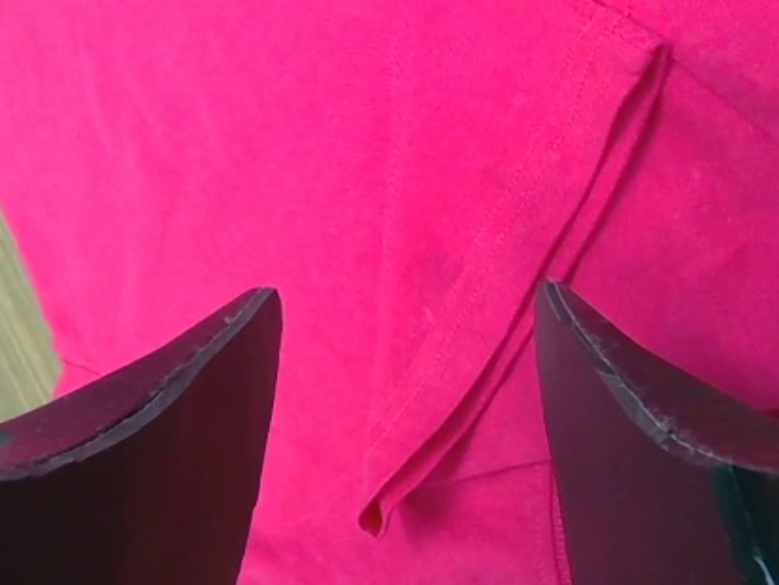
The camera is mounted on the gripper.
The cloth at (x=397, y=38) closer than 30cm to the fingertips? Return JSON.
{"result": true}
